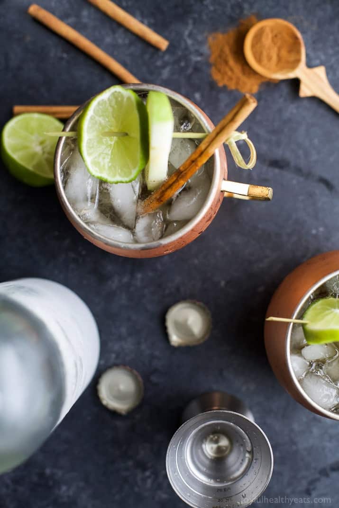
- How far is the green apple slice at pixel (158, 138) from the copper mug at pixel (187, 228)?
A) 0.05 metres
B) 0.09 metres
- A)
- The green apple slice or the ground cinnamon pile at pixel (233, 59): which one is farther away from the camera?
A) the green apple slice
B) the ground cinnamon pile
- B)
- What's the range from the camera to the clear liquid drink at pixel (128, 197)?
A) 0.25 metres
B) 0.42 metres
- B)
- From where the camera sits, does the lime wedge in mug at pixel (114, 136) lie nearer than the spot at (193, 295)?
A) Yes
B) No
- A)
- Tell me: the spot at (259, 88) or the copper mug at pixel (187, 228), which is nearer the camera?
A) the spot at (259, 88)
B) the copper mug at pixel (187, 228)
- B)
